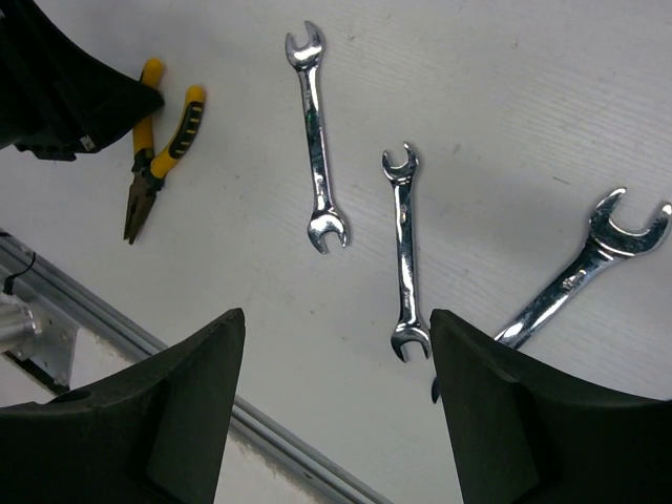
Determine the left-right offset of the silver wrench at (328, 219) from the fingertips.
left: 0.6 centimeters
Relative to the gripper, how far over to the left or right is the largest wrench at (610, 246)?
right: 15.4 centimeters
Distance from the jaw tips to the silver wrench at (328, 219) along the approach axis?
13.6 centimeters
